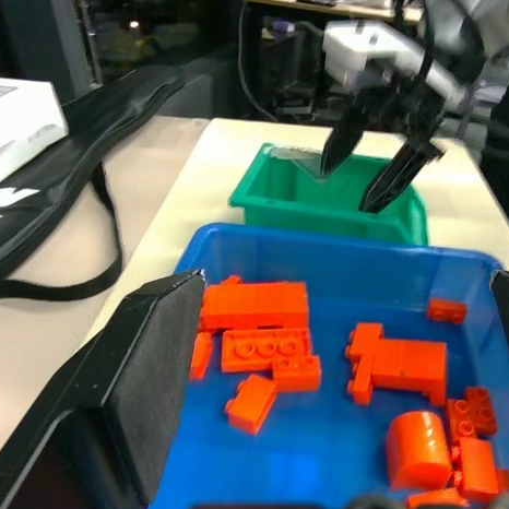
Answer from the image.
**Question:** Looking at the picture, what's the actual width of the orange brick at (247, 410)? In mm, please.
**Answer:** 21 mm

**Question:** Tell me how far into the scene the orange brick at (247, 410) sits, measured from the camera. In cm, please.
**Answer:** 25.1 cm

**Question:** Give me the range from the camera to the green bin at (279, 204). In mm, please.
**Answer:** 335 mm

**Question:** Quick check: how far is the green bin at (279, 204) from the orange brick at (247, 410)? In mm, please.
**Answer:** 156 mm

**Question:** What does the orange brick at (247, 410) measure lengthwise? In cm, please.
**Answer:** 3.2 cm

